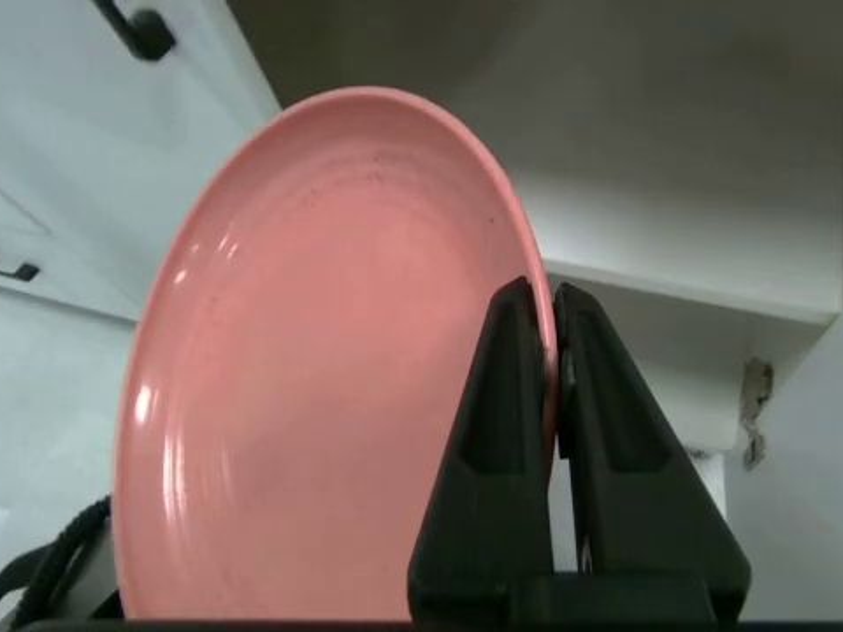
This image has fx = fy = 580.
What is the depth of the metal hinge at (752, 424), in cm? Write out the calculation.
Actual span: about 9.9 cm
Edge pixels: (748, 469), (760, 361)
Span in the image = sqrt((760 - 748)^2 + (469 - 361)^2) = 109 px
Depth = focal length * actual span / span in the image = 580 * 9.9 / 109 = 52.7 cm
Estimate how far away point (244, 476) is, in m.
0.179
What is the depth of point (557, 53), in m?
0.512
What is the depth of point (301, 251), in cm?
17.8
